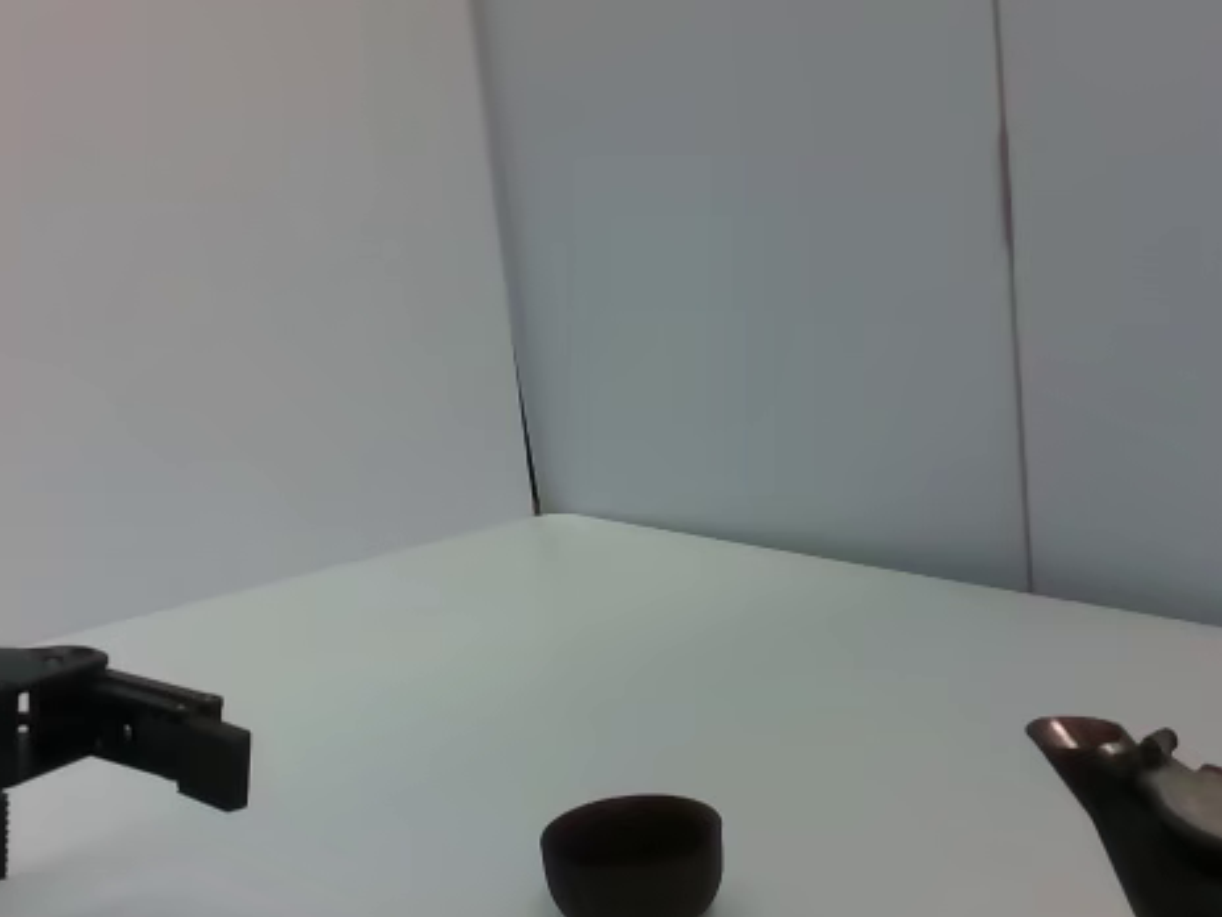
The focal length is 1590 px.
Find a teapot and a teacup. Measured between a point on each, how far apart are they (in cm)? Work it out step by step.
Teapot: at (1168, 826), depth ≈ 28.1 cm
Teacup: at (633, 865), depth ≈ 46.4 cm
Offset in the image plane ≈ 9.0 cm
Depth offset = 46.4 − 28.1 = 18.3 cm
Total distance = √(offset in the image plane² + depth offset²) = √(9.0² + 18.3²) = 20.4 cm
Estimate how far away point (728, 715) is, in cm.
61.4
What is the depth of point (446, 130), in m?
0.953
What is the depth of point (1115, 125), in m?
0.627
